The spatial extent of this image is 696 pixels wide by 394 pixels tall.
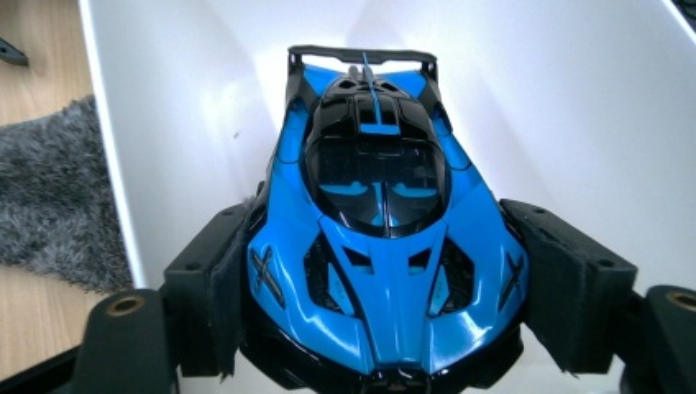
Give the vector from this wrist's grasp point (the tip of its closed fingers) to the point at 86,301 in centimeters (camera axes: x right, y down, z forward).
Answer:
(-16.3, 5.5, 9.7)

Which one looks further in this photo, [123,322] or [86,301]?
[86,301]

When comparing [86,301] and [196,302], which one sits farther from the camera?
[86,301]

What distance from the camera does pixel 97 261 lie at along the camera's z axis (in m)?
0.188

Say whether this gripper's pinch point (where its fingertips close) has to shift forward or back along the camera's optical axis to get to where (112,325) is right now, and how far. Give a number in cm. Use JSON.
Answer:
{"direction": "back", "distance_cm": 5.7}

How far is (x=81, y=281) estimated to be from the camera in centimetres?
18.6

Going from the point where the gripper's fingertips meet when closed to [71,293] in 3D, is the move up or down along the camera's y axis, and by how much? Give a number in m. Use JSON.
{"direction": "down", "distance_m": 0.051}

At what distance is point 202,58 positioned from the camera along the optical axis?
26.5cm

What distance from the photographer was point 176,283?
0.206 feet

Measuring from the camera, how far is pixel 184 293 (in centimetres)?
6.3

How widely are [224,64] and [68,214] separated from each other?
0.474 feet

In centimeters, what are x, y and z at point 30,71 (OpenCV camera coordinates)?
(-22.5, -8.9, 25.2)

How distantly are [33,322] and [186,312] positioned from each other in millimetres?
211

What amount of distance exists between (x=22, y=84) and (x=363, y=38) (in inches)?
9.78

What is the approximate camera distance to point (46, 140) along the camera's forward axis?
0.532ft

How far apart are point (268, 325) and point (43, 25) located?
32.5 centimetres

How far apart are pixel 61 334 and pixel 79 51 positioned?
19.8 centimetres

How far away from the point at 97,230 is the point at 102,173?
3.5 cm

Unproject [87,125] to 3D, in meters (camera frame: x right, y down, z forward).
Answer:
(-0.118, -0.032, 0.161)

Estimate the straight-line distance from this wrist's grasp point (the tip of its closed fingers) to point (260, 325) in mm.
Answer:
52

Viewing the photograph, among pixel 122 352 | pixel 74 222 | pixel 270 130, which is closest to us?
pixel 122 352

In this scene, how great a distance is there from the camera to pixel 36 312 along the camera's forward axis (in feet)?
0.672

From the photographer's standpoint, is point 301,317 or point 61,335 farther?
point 61,335

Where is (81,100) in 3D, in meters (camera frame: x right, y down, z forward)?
(-0.123, -0.044, 0.163)

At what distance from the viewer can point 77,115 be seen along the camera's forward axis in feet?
0.527

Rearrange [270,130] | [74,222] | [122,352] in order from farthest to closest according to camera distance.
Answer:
[270,130] > [74,222] > [122,352]

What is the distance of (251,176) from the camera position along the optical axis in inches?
9.65
